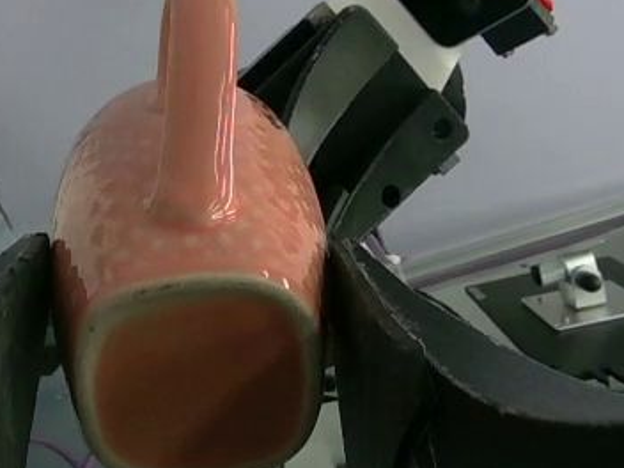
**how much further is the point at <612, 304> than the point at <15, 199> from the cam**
12.4 cm

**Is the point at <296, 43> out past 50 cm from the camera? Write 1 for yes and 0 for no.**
0

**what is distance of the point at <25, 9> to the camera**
65.6 cm

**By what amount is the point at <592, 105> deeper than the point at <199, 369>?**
66.9 cm

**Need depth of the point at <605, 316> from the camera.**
86.8 cm

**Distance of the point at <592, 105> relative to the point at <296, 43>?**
62.7 cm

